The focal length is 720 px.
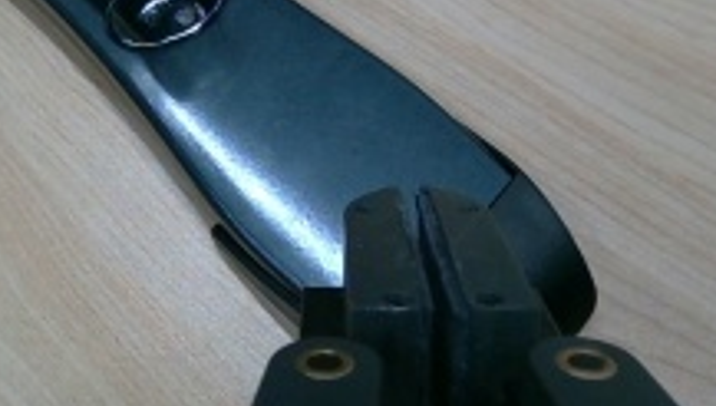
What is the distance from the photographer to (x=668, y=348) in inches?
5.16

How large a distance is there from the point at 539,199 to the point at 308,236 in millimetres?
42

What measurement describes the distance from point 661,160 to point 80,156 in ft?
0.412

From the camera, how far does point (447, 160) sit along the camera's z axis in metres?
0.129

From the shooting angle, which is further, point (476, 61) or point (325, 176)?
point (476, 61)

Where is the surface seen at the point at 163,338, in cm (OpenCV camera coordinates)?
(-3.8, 2.6, 13.9)

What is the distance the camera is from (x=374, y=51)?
168 mm

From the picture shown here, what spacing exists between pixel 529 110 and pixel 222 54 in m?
0.067

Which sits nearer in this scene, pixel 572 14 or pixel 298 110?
pixel 298 110

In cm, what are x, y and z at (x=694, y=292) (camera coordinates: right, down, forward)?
(6.3, 1.7, 13.6)

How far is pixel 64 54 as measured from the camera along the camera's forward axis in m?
0.174

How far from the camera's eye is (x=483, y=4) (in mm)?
172

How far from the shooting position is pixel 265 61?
151 millimetres

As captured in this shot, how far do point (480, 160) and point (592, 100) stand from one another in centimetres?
4.7

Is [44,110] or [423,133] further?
[44,110]

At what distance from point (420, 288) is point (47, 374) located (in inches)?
3.69

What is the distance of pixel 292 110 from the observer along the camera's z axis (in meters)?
0.145

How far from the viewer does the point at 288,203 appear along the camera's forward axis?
13.6cm

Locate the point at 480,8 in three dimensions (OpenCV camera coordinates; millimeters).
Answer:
(29, -47, 172)

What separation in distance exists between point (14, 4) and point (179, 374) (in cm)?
11.1

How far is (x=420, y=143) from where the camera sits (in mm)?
138
